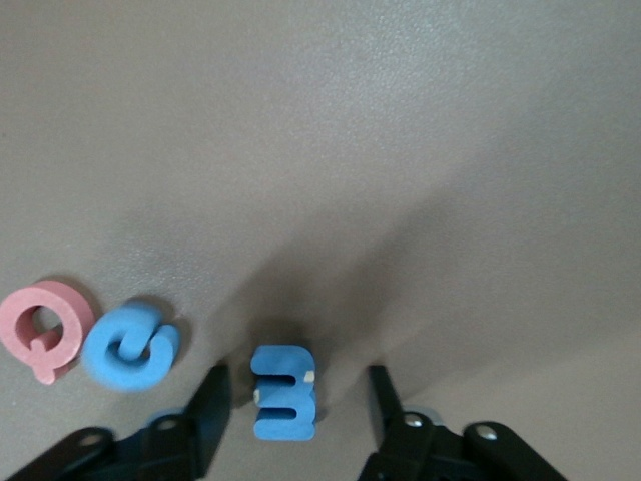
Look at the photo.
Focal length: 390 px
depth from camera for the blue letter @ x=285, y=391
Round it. 15 centimetres.
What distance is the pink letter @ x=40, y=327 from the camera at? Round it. The pink letter @ x=40, y=327 sits about 15 centimetres away.
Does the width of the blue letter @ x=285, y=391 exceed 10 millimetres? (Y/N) Y.
